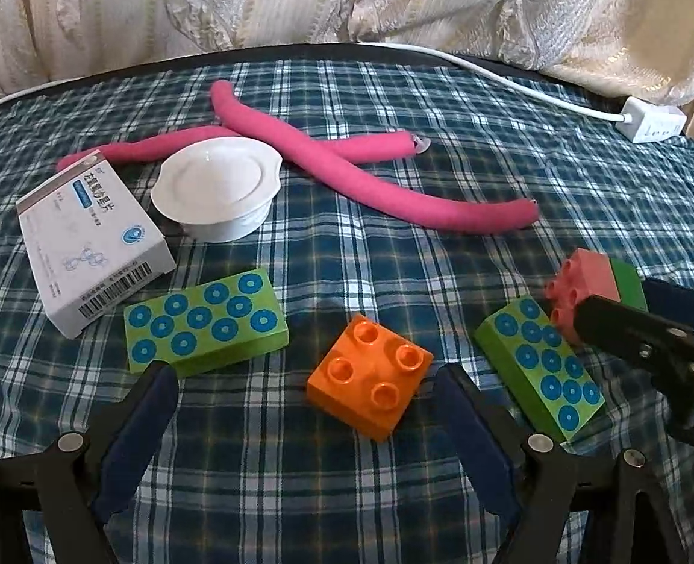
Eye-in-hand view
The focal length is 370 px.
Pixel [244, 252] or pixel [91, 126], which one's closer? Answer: pixel [244, 252]
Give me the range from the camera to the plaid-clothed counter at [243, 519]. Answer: 100 millimetres
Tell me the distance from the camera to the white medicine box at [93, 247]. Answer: 135 millimetres
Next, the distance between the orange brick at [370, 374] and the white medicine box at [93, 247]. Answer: 128 millimetres
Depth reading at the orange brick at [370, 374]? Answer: 117 millimetres
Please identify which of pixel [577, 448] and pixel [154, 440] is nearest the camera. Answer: pixel [154, 440]
